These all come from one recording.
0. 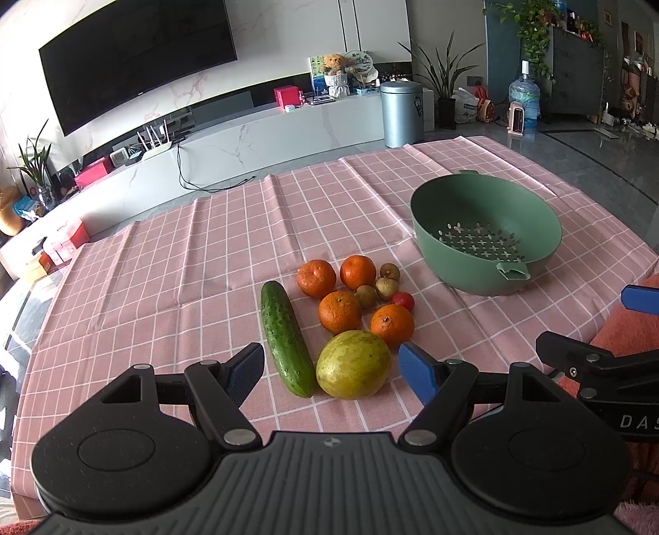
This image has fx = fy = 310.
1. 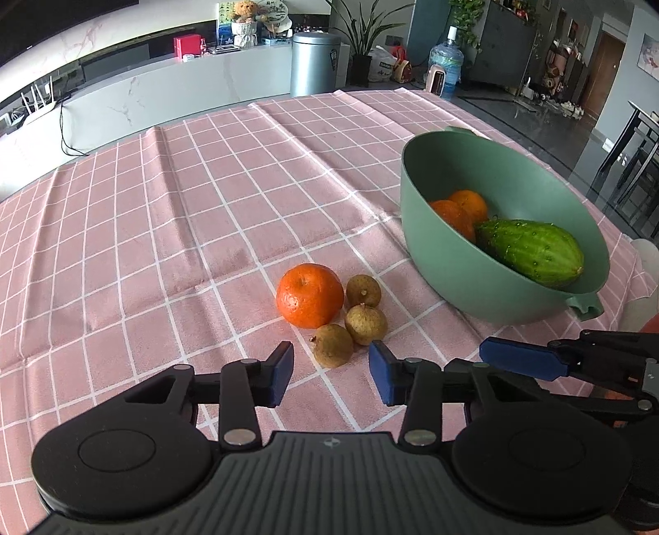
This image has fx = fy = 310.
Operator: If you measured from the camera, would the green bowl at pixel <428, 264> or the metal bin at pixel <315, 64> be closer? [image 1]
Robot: The green bowl is the nearer one.
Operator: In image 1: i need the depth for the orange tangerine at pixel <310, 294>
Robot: About 0.18 m from the camera.
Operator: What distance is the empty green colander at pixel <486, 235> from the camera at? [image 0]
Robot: 0.41 m from the camera.
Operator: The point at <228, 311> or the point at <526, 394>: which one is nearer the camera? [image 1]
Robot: Pretty sure it's the point at <526, 394>.
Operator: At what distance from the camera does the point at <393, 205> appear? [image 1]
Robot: The camera is 0.29 m from the point at <393, 205>.
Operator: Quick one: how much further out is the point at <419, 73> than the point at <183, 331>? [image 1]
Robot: 1.88 m behind.
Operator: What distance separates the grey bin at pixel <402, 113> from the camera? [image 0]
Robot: About 1.51 m.
